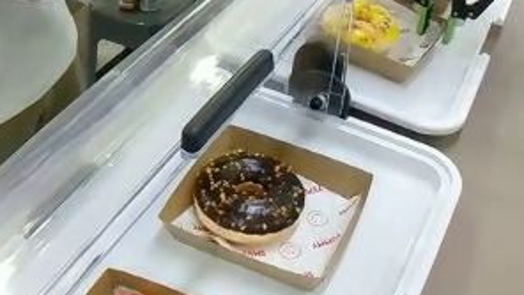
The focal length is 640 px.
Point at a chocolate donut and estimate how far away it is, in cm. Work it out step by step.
Position in the image: (246, 193)
Opposite edges: (193, 196), (303, 196)
Span in pixels = 303 - 193 = 110 px
Physical span ≈ 9.0 cm
Distance from the camera = focal length × physical span / span in pixels = 640 × 9.0 / 110 = 52.4 cm
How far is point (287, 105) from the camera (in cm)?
61.6
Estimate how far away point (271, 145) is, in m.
0.568
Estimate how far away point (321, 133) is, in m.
0.599
